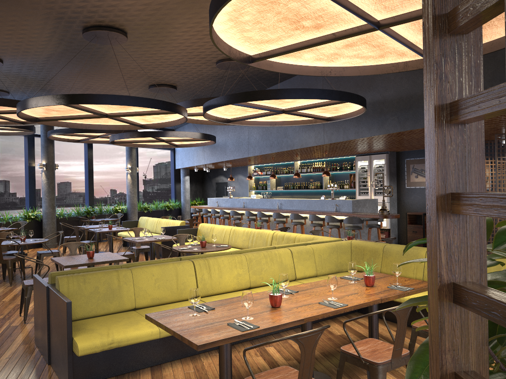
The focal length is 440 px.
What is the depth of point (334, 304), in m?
3.679
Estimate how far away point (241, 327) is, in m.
3.153
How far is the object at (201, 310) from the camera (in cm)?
362.1
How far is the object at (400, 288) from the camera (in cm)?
421.3
